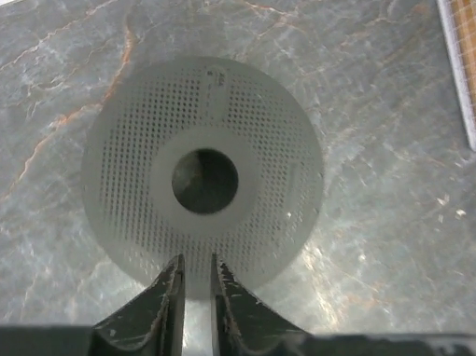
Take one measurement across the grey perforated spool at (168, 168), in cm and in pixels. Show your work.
Actual span ~ 19.7 cm
Endpoints: (84, 155), (321, 193)
Span in the image = sqrt((321 - 84)**2 + (193 - 155)**2) = 240 px
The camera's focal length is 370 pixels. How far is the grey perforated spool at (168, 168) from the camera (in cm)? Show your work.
Depth = focal length * actual span / span in the image = 370 * 19.7 / 240 = 30.4 cm
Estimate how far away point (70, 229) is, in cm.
35.9
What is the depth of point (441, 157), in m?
0.380
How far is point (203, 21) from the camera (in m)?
0.353
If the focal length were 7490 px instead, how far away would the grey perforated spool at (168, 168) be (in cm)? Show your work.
Depth = focal length * actual span / span in the image = 7490 * 19.7 / 240 = 614.8 cm
